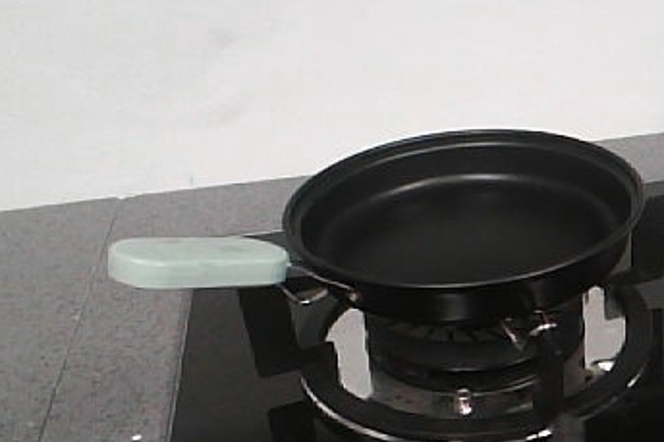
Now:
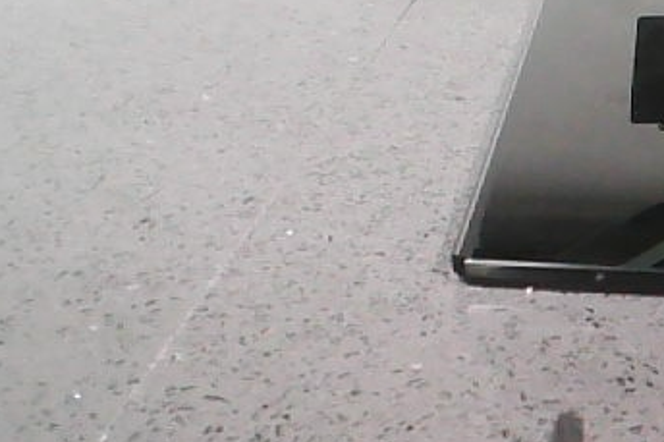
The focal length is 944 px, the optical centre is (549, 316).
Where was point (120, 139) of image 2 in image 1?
out of view
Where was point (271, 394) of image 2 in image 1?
out of view
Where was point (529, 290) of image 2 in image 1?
out of view
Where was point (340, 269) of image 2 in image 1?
out of view
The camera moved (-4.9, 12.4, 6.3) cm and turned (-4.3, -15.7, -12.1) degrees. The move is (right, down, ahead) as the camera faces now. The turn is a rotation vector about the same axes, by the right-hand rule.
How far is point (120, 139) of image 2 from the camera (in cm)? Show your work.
Match in image 1: out of view, so can't triangulate
Depth by eye ≈ 30.5 cm
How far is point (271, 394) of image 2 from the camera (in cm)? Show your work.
Match in image 1: out of view, so can't triangulate
Depth by eye ≈ 19.9 cm
